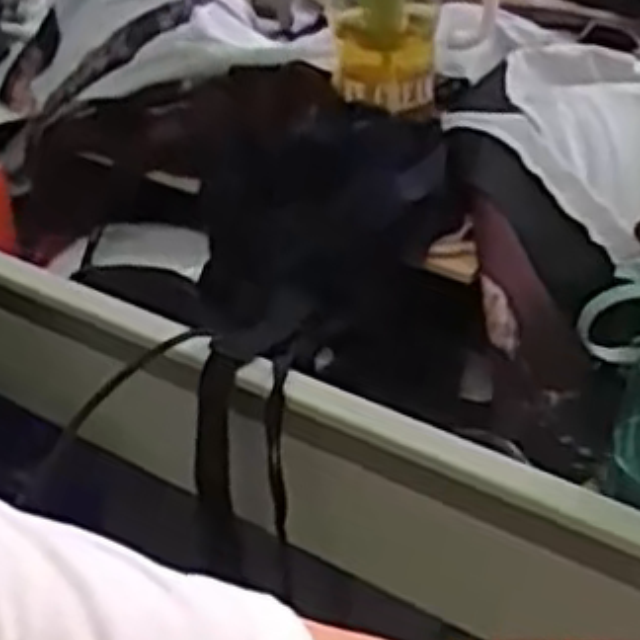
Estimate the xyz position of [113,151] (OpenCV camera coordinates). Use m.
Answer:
(-0.177, -0.146, 1.019)

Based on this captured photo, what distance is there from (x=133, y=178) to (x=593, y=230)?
0.404 metres

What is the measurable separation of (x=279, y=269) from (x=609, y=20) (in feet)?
1.926

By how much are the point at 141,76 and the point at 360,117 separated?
0.261 meters

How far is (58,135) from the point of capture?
1.069 meters

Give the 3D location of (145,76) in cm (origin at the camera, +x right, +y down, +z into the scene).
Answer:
(-15.3, -21.6, 104.1)

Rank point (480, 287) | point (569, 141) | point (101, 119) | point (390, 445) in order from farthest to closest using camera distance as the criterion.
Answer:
point (101, 119), point (569, 141), point (480, 287), point (390, 445)

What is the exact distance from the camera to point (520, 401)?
0.820 meters

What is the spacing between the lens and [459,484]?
2.128 feet

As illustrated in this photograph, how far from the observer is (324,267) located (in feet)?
2.879

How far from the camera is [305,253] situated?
885 mm

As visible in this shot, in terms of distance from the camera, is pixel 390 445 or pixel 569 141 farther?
pixel 569 141

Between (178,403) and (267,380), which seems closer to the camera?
(267,380)

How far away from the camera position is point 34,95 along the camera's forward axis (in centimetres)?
113.5

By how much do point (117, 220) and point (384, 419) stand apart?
477 mm

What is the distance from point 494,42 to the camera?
1098mm

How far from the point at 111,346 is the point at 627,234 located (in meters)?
0.392

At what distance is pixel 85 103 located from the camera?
103.6cm

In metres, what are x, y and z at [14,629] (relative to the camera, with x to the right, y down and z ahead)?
(-0.067, 0.069, 0.263)

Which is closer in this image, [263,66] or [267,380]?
[267,380]

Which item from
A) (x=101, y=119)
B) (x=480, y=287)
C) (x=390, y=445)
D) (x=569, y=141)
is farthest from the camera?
(x=101, y=119)

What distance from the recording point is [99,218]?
3.553ft

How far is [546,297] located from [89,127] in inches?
17.35
